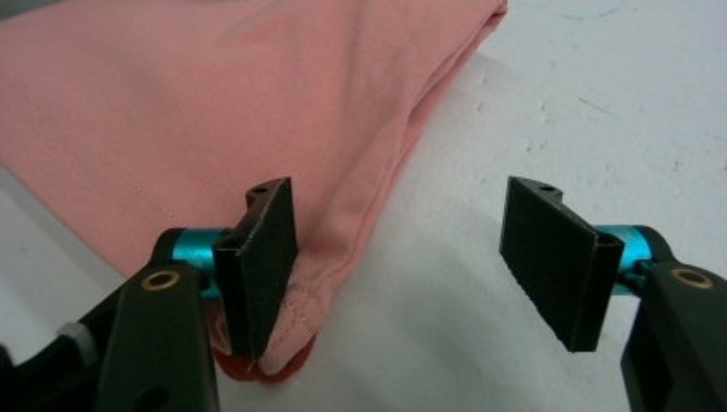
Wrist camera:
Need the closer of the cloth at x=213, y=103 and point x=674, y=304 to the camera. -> point x=674, y=304
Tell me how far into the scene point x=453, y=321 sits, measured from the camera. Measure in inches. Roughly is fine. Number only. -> 4
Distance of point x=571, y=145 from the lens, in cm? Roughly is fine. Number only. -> 15
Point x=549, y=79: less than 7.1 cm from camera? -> No
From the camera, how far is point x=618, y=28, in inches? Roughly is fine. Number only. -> 8
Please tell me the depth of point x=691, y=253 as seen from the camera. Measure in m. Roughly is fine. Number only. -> 0.12
